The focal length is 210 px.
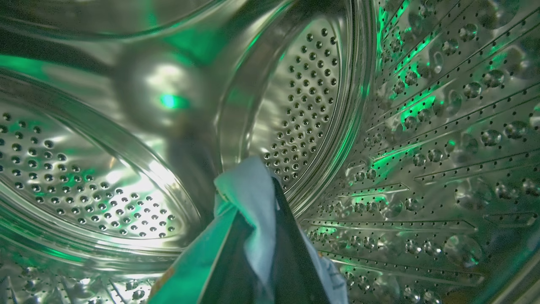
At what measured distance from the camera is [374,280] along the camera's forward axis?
0.686ft

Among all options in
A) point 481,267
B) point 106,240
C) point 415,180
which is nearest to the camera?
point 481,267

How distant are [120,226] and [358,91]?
373mm

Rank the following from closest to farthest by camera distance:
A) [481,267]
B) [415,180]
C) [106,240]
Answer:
[481,267] < [415,180] < [106,240]

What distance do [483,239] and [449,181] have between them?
51mm

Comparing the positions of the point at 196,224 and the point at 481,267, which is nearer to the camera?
the point at 481,267

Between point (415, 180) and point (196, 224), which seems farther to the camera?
point (196, 224)

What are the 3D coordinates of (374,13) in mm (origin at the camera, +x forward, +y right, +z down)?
(235, 121, -154)

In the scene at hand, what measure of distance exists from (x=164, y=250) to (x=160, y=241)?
0.054ft

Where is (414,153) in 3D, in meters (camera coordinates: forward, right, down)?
(0.219, 0.155, 0.008)

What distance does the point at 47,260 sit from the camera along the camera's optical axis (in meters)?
0.234

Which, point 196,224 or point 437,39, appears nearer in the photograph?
point 437,39

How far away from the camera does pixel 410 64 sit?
0.217 metres

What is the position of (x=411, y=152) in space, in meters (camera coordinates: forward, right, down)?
(0.221, 0.154, 0.006)

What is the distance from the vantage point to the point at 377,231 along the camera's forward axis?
0.231 metres

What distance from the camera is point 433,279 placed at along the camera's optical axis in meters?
0.173

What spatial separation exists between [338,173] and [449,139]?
0.148 metres

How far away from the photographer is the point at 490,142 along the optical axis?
0.509 feet

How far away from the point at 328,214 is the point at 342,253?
0.186 feet

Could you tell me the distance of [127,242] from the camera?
0.292m

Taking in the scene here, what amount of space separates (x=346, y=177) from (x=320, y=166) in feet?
0.133

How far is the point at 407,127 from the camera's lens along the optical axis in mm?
228

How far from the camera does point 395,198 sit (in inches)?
9.00
